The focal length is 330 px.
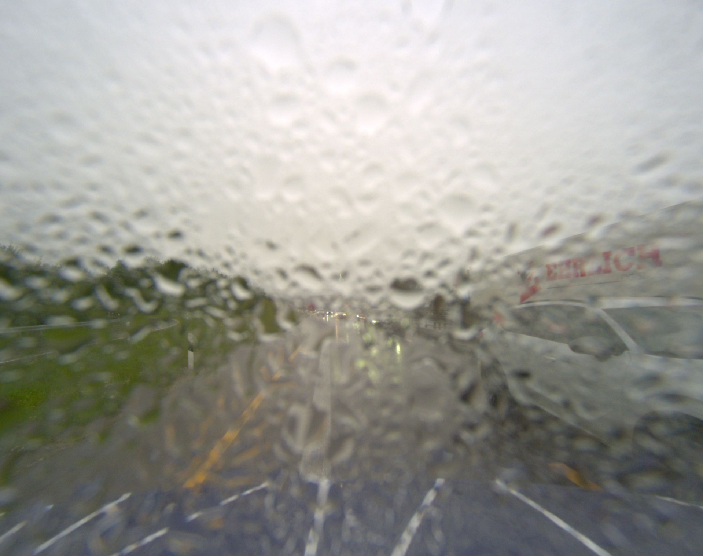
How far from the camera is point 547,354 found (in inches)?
147

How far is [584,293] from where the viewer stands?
1223 centimetres

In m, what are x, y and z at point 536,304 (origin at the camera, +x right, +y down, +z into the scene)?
(7.80, 1.24, 14.87)

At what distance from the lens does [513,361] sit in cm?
437

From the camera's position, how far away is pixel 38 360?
31.5 feet

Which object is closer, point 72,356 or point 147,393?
point 147,393

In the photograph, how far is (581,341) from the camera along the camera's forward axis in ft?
15.6

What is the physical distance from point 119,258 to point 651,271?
9108 cm

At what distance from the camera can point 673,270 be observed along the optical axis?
9.26 metres

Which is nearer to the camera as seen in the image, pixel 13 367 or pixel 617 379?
pixel 617 379

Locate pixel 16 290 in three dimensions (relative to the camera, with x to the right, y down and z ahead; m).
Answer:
(-24.56, 0.88, 22.67)

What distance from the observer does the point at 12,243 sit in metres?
25.2

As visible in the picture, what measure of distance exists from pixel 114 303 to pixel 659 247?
271 feet

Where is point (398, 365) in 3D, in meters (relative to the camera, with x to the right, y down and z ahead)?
(1.32, 2.58, 9.68)

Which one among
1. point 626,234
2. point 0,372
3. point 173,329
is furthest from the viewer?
point 173,329

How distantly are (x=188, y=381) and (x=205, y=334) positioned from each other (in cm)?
1457

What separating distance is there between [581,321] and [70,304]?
1626 inches

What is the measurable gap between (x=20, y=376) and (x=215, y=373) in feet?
15.8

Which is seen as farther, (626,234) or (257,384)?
(626,234)

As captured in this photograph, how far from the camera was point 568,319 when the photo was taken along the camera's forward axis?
4203mm

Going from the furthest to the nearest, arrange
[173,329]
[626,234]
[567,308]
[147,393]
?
1. [173,329]
2. [567,308]
3. [626,234]
4. [147,393]

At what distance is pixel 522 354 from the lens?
4.01 metres

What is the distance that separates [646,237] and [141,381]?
13490 millimetres
